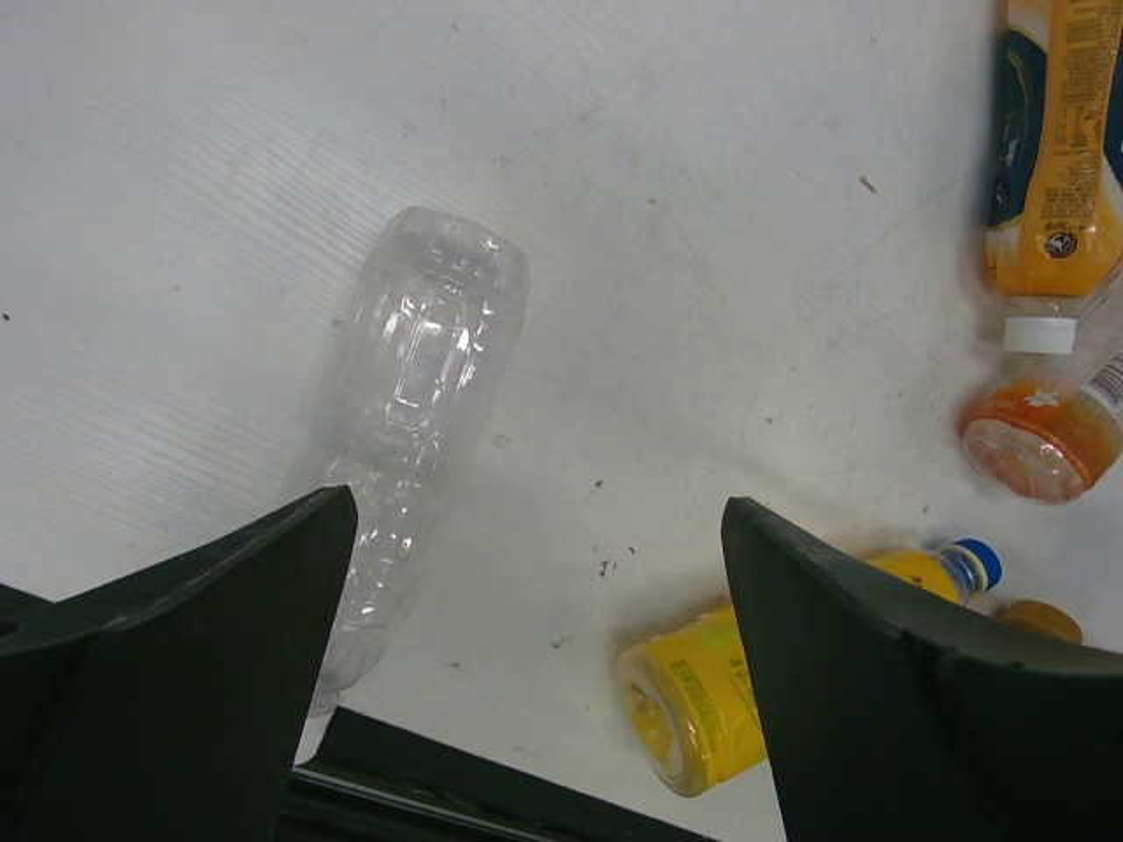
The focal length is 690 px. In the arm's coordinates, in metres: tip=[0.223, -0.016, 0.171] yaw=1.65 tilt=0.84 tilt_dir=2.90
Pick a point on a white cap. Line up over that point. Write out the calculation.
White cap: pixel (1030, 334)
Spot straight below the gripper: (429, 430)
Offset right in the image ≈ 0.302 m
Offset up in the image ≈ 0.047 m
Image right, in the arm's axes = (cos(yaw), sin(yaw)) = (cos(1.65), sin(1.65)) = (-0.079, 0.997)
Image up, in the arm's axes = (-sin(yaw), cos(yaw)) = (-0.997, -0.079)
Move = offset right × image right + offset up × image up = 0.302 × (-0.079, 0.997) + 0.047 × (-0.997, -0.079) = (-0.071, 0.297) m
New position = tip + move = (0.223, -0.016) + (-0.071, 0.297) = (0.152, 0.281) m
Distance to move = √((-0.071)² + 0.297²) = 0.305 m
Lined up before moving (within 0.02 m)? 0.305 ≥ 0.02, so no
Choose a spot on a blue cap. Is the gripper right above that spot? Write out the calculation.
Blue cap: pixel (972, 544)
Spot straight below the gripper: (429, 430)
Offset right in the image ≈ 0.295 m
Offset up in the image ≈ -0.069 m
Image right, in the arm's axes = (cos(yaw), sin(yaw)) = (cos(1.65), sin(1.65)) = (-0.079, 0.997)
Image up, in the arm's axes = (-sin(yaw), cos(yaw)) = (-0.997, -0.079)
Move = offset right × image right + offset up × image up = 0.295 × (-0.079, 0.997) + (-0.069) × (-0.997, -0.079) = (0.045, 0.300) m
New position = tip + move = (0.223, -0.016) + (0.045, 0.300) = (0.268, 0.284) m
Distance to move = √(0.045² + 0.300²) = 0.303 m
Lined up (within 0.02 m)? 0.303 ≥ 0.02, so no
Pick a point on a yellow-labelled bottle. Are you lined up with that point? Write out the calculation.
Yellow-labelled bottle: pixel (685, 683)
Spot straight below the gripper: (429, 430)
Offset right in the image ≈ 0.097 m
Offset up in the image ≈ -0.103 m
Image right, in the arm's axes = (cos(yaw), sin(yaw)) = (cos(1.65), sin(1.65)) = (-0.079, 0.997)
Image up, in the arm's axes = (-sin(yaw), cos(yaw)) = (-0.997, -0.079)
Move = offset right × image right + offset up × image up = 0.097 × (-0.079, 0.997) + (-0.103) × (-0.997, -0.079) = (0.095, 0.105) m
New position = tip + move = (0.223, -0.016) + (0.095, 0.105) = (0.318, 0.089) m
Distance to move = √(0.095² + 0.105²) = 0.142 m
Lined up (within 0.02 m)? 0.142 ≥ 0.02, so no
